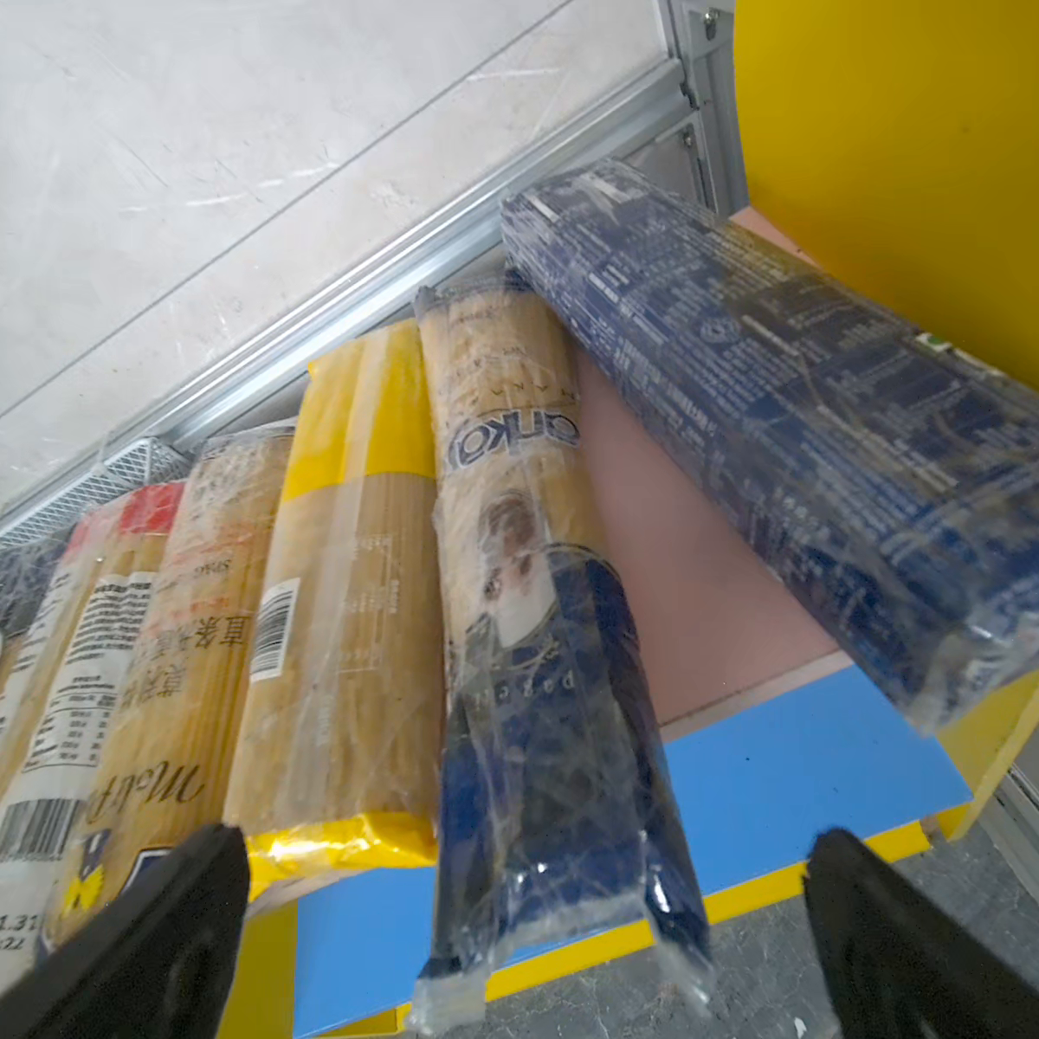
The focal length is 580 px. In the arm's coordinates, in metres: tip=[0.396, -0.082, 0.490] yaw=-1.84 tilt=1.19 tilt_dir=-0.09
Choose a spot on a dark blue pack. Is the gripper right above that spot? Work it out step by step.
Dark blue pack: pixel (853, 422)
Going straight down, the gripper lands at: (597, 894)
Offset right in the image: about 0.079 m
Offset up in the image: about 0.086 m
Image right, in the arm's axes = (cos(yaw), sin(yaw)) = (cos(-1.84), sin(-1.84)) = (-0.266, -0.964)
Image up, in the arm's axes = (-sin(yaw), cos(yaw)) = (0.964, -0.266)
Move = offset right * image right + offset up * image up = 0.079 * (-0.266, -0.964) + 0.086 * (0.964, -0.266) = (0.062, -0.099) m
Goal = tip + move = (0.396, -0.082) + (0.062, -0.099) = (0.458, -0.181) m
Distance to move = sqrt(0.062^2 + (-0.099)^2) = 0.117 m
Lined up (within 0.02 m)? 0.117 >= 0.02, so no
